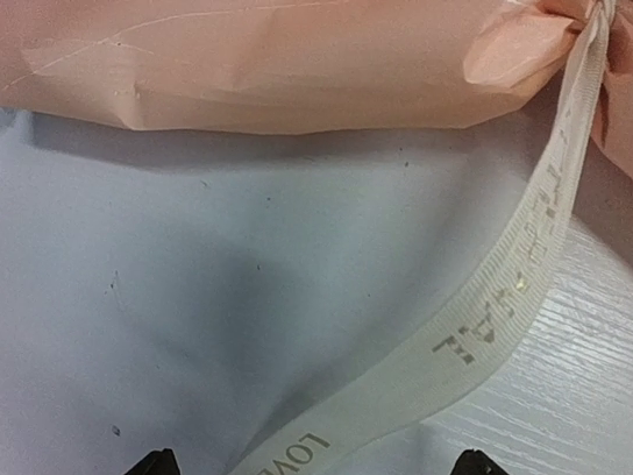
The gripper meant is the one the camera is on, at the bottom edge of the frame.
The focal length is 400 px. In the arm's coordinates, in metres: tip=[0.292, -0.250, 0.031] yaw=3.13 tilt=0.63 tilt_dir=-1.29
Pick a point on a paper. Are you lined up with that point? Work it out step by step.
Paper: at (284, 58)
Where the gripper would land if it went straight down: (341, 442)
Offset right in the picture ≈ -0.004 m
Offset up in the picture ≈ 0.103 m
Picture right, in the arm's axes = (cos(yaw), sin(yaw)) = (cos(3.13), sin(3.13)) = (-1.000, 0.012)
Picture up, in the arm's axes = (-sin(yaw), cos(yaw)) = (-0.012, -1.000)
Move = offset right × picture right + offset up × picture up = -0.004 × (-1.000, 0.012) + 0.103 × (-0.012, -1.000) = (0.003, -0.103) m
Target = tip + move = (0.292, -0.250) + (0.003, -0.103) = (0.295, -0.353) m
Distance to move = √(0.003² + (-0.103)²) = 0.103 m
Lined up (within 0.02 m)? 0.103 ≥ 0.02, so no
